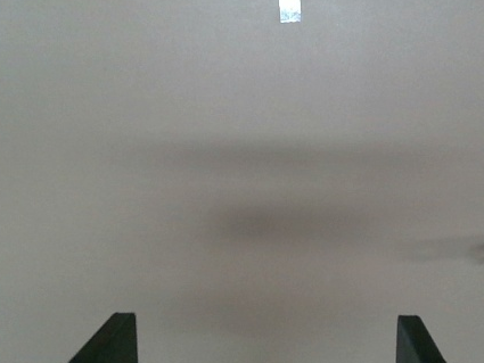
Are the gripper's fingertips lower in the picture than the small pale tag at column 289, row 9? Yes.
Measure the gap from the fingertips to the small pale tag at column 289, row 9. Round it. Distance is 43 cm.
